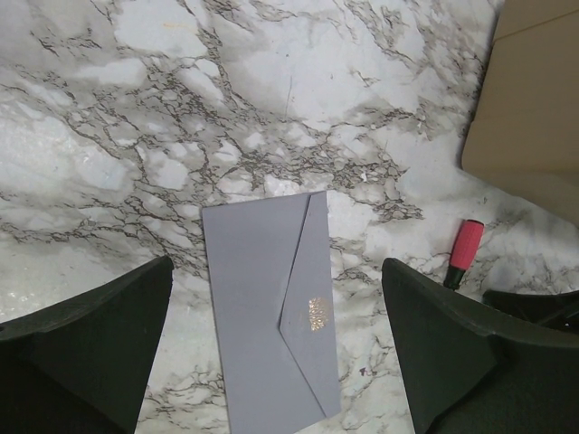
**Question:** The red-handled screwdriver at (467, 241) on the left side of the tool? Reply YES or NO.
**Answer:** NO

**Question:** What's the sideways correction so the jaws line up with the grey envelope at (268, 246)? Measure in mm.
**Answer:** left: 13

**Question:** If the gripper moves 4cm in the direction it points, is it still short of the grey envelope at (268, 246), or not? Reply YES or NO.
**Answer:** YES

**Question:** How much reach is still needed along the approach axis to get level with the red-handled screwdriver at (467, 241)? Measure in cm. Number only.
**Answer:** 15

